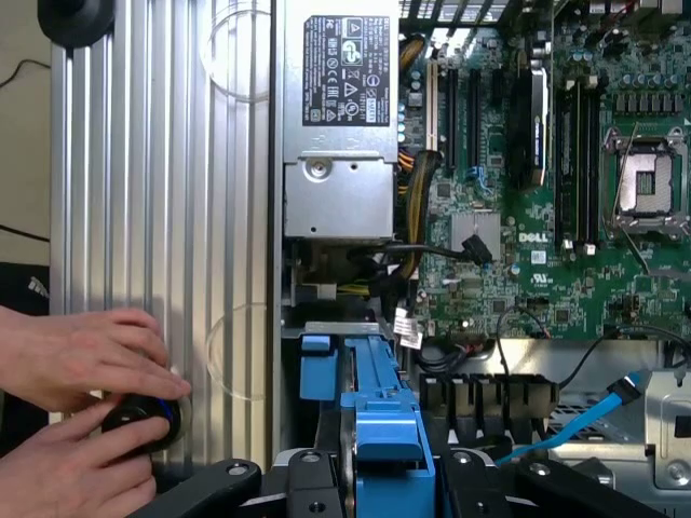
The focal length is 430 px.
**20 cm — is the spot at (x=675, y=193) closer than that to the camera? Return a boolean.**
False

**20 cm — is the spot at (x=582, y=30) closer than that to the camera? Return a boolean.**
False

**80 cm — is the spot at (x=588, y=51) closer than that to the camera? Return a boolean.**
True

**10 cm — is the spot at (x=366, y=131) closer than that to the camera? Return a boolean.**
False

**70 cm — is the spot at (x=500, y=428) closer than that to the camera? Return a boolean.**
True

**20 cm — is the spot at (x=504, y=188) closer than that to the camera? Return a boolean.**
False

